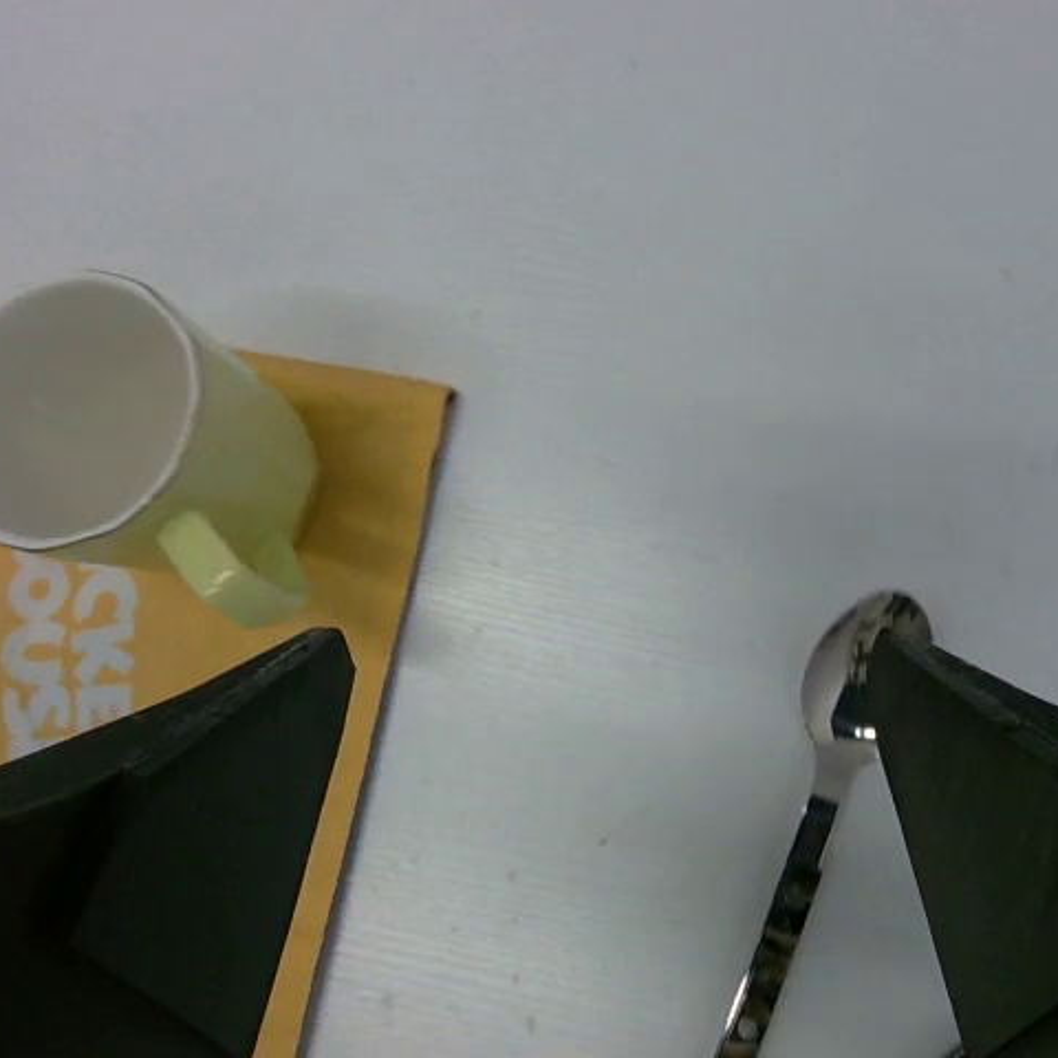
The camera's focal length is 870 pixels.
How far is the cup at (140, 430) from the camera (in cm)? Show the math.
Real size: about 7.3 cm
Edge pixels: (97, 562), (179, 315)
Size in the image = sqrt((179 - 97)^2 + (562 - 315)^2) = 260 px
Depth = focal length * real size / size in the image = 870 * 7.3 / 260 = 24.4 cm
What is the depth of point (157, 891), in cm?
8.8
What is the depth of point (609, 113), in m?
0.368
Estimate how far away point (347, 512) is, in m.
0.340
